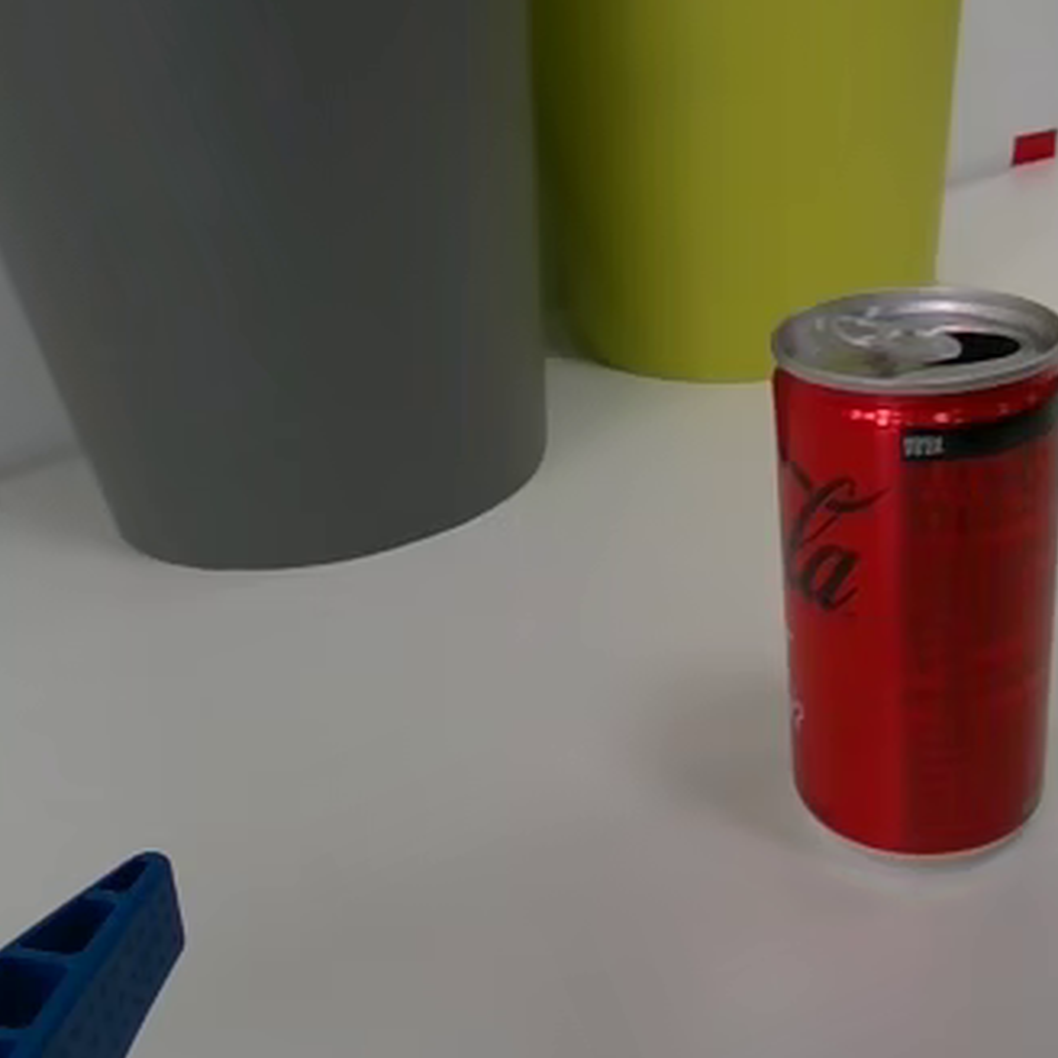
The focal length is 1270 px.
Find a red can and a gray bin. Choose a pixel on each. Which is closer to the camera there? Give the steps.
Red can: pixel (917, 472), depth ≈ 21.1 cm
Gray bin: pixel (243, 85), depth ≈ 32.6 cm
Comparison: 21.1 < 32.6
Closer to the camera: red can
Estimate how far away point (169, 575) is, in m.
0.404
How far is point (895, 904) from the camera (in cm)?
24.2
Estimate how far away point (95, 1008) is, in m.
0.127
